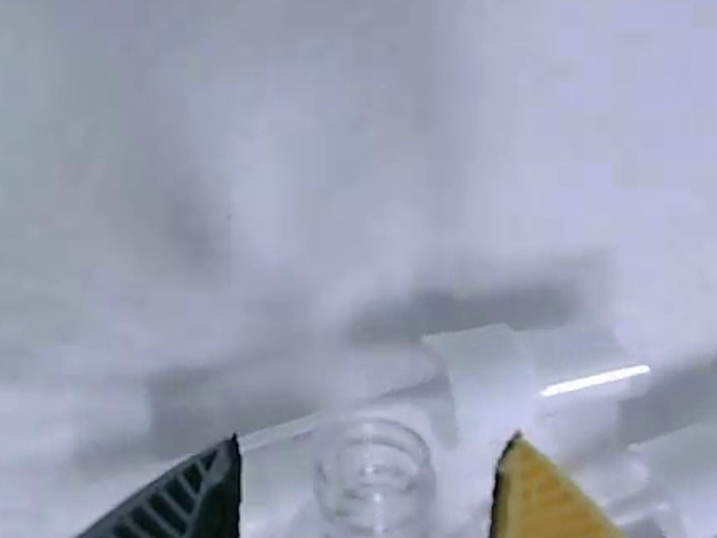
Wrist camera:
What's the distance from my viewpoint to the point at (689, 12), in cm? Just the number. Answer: 16.6
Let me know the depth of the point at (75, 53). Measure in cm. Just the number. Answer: 13.7
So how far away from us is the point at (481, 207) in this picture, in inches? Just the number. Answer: 6.5
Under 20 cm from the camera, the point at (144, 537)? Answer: yep
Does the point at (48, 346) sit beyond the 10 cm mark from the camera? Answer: yep
